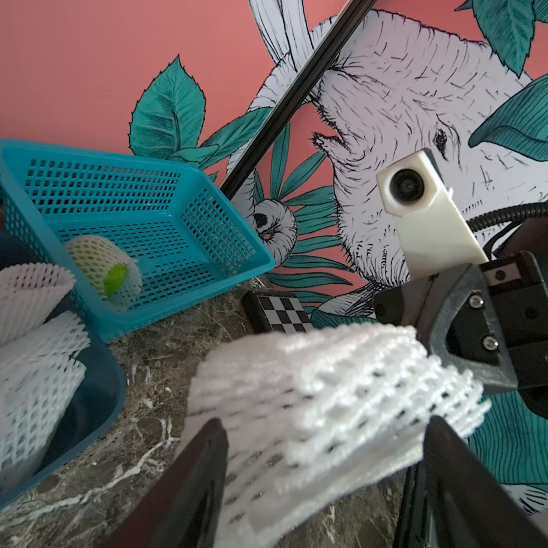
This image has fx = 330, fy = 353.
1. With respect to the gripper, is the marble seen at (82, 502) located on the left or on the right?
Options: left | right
left
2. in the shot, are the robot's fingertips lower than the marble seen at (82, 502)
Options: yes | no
no
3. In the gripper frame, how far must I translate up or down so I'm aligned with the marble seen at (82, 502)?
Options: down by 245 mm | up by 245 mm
down by 245 mm
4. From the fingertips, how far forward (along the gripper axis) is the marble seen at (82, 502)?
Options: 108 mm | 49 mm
108 mm
